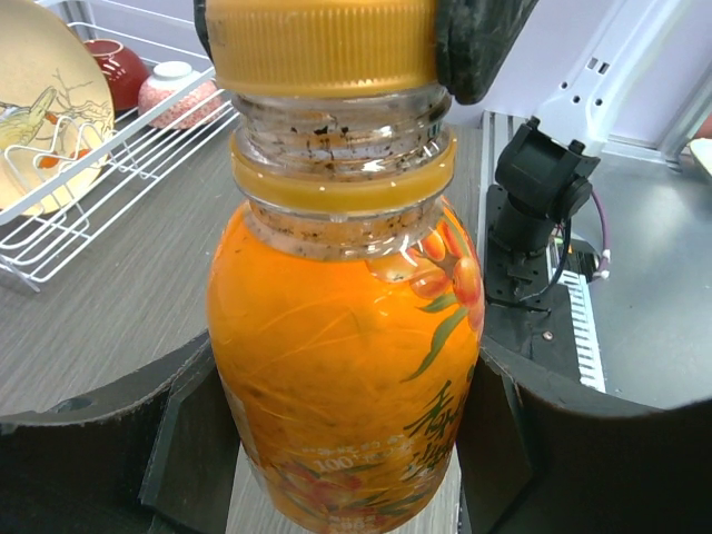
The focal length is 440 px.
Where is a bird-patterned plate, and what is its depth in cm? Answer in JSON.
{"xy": [56, 97], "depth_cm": 46.0}
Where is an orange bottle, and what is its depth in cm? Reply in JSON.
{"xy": [347, 308], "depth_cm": 7.4}
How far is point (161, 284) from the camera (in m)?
0.44
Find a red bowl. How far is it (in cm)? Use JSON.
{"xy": [125, 71], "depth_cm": 58.9}
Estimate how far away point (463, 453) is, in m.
0.12
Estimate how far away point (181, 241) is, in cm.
48.1
